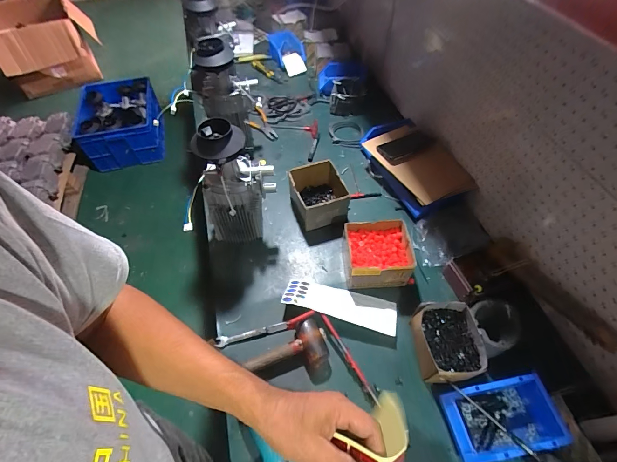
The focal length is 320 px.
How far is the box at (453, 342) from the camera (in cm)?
67.0
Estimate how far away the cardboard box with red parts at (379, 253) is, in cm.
78.7
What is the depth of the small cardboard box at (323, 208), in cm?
89.8
